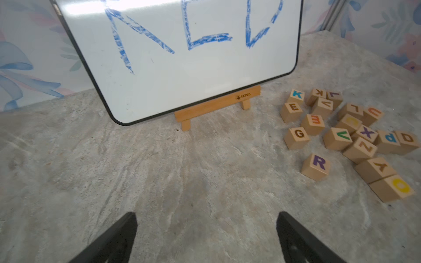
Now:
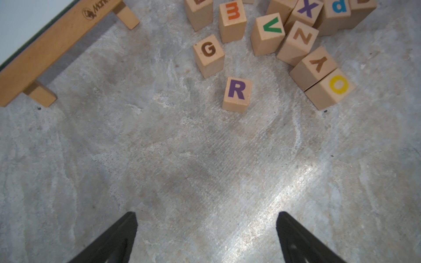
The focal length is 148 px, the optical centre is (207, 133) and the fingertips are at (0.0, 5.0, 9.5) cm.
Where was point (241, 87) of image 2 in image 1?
[322, 162]
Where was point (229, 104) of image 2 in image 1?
[313, 170]
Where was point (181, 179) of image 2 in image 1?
[264, 212]
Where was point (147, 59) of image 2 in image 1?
[251, 127]
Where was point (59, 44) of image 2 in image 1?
[219, 104]
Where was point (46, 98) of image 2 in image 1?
[187, 126]
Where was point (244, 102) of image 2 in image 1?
[325, 171]
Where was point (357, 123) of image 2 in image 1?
out of view
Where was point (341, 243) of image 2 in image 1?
out of view
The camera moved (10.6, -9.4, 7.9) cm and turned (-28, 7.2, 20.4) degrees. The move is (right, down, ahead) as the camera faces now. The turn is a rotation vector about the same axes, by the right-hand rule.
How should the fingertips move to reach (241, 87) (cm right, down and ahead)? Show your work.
Same point in image 1: (322, 162)
Lens distortion: small
With the camera's turn undone = (322, 162) rotated by (28, -7.2, -20.4) degrees = (293, 50)
Shift in x = 293 - 241 = 52 px
Pixels from centre = 293 - 207 = 86 px
Depth = (focal length × move right - pixels from centre × move ahead) / shift = (148 × 10.6 - 86 × 7.9) / 52 = (1568.8 - 679.4) / 52 = 889.4 / 52 = 17.1 cm
Right of the camera ≈ 3.9 cm
Down from the camera ≈ -4.9 cm
Offset = (right, down, depth) - fingertips = (3.9, -4.9, 17.1) - (0.0, 5.0, 9.5) = (3.9, -9.9, 7.6) cm
Would closing now pinch that exact spot? no
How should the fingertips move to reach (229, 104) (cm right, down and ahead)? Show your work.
Same point in image 1: (313, 170)
Lens distortion: small
With the camera's turn undone = (313, 170) rotated by (28, -7.2, -20.4) degrees = (285, 62)
Shift in x = 285 - 229 = 56 px
Pixels from centre = 285 - 207 = 78 px
Depth = (focal length × move right - pixels from centre × move ahead) / shift = (148 × 10.6 - 78 × 7.9) / 56 = (1568.8 - 616.2) / 56 = 952.6 / 56 = 17.0 cm
Right of the camera ≈ 2.6 cm
Down from the camera ≈ -3.1 cm
Offset = (right, down, depth) - fingertips = (2.6, -3.1, 17.0) - (0.0, 5.0, 9.5) = (2.6, -8.1, 7.5) cm
Would closing now pinch that exact spot? no
